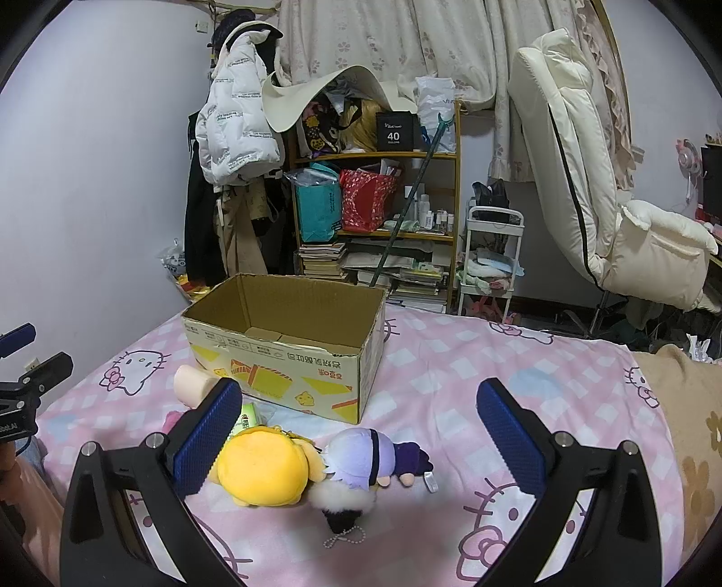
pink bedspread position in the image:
451,361
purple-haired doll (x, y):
361,458
